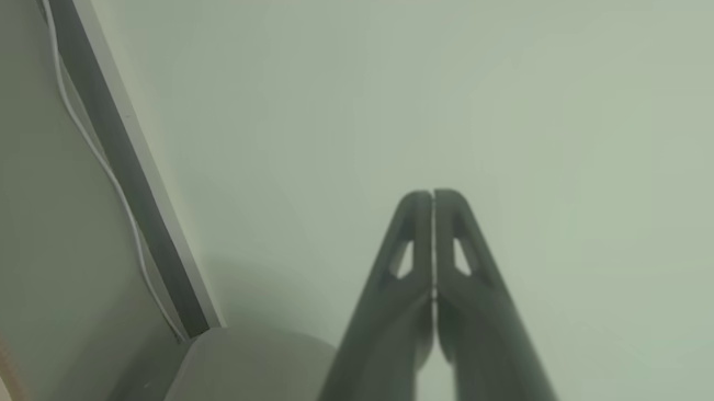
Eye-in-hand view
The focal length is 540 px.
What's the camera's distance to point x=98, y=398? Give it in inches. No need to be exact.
about 31 inches

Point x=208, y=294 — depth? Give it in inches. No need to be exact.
about 38 inches

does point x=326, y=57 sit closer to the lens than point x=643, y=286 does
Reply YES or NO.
YES

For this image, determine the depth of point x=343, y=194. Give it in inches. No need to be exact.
about 31 inches

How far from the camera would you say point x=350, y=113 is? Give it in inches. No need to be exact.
about 28 inches

